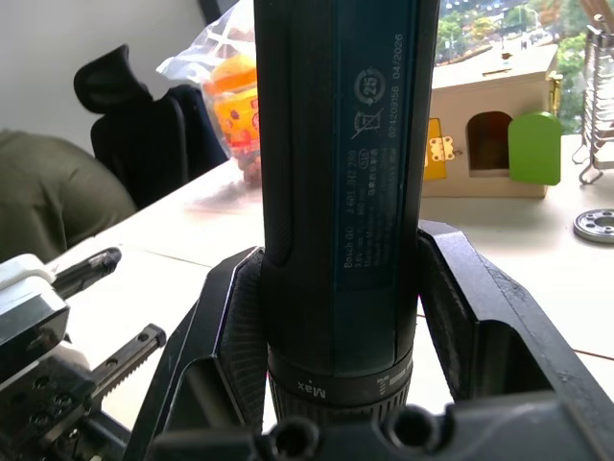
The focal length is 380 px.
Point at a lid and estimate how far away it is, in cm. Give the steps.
Position in the image: (235, 72)
Opposite edges: (225, 60), (234, 88)
Span in pixels = sqrt((234 - 225)**2 + (88 - 60)**2) = 29 px
Real span ~ 3.9 cm
Distance from the camera = focal length * real span / span in pixels = 380 * 3.9 / 29 = 51.1 cm
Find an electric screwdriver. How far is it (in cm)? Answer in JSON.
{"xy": [346, 64], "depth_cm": 6.1}
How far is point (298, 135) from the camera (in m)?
0.066
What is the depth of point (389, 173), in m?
0.068
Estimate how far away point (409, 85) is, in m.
0.064
